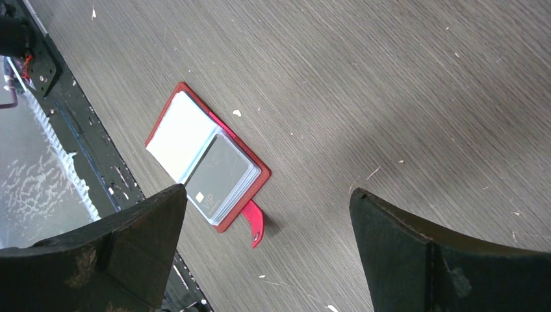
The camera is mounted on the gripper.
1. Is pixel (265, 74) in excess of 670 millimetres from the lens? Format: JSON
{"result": false}
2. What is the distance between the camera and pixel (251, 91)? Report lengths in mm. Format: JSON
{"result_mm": 296}
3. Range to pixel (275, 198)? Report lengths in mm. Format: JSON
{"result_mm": 298}
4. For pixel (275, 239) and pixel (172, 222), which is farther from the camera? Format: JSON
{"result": "pixel (275, 239)"}
